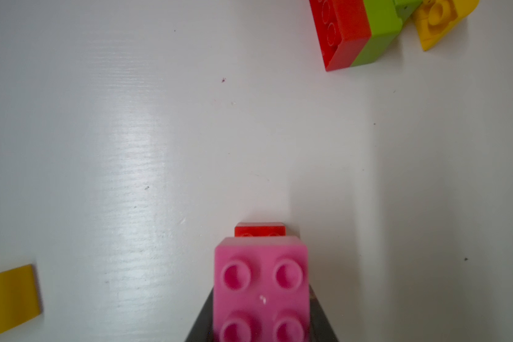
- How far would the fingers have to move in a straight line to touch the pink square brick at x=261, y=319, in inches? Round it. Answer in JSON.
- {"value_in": 1}
